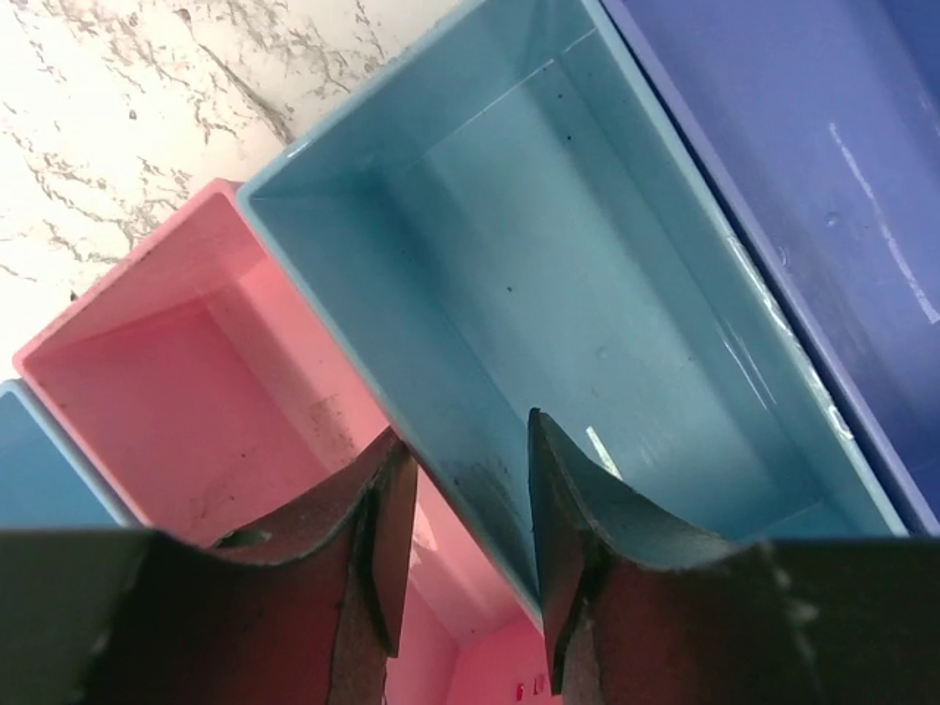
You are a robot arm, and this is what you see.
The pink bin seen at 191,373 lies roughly 9.5 centimetres from the fingertips.
